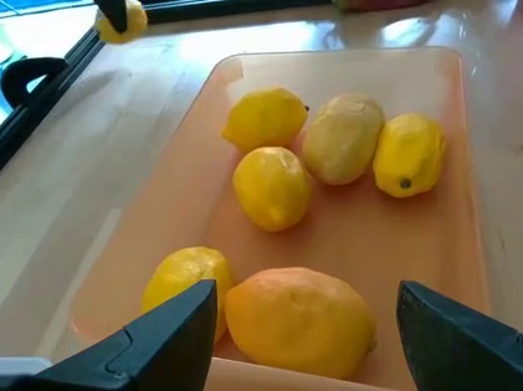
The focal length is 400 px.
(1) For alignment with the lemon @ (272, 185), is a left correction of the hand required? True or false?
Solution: true
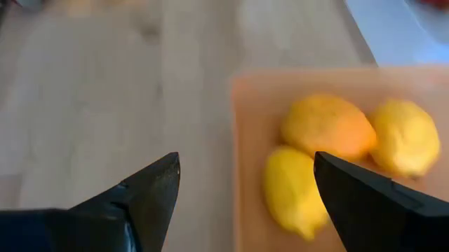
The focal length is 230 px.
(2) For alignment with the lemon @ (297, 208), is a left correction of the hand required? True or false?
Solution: false
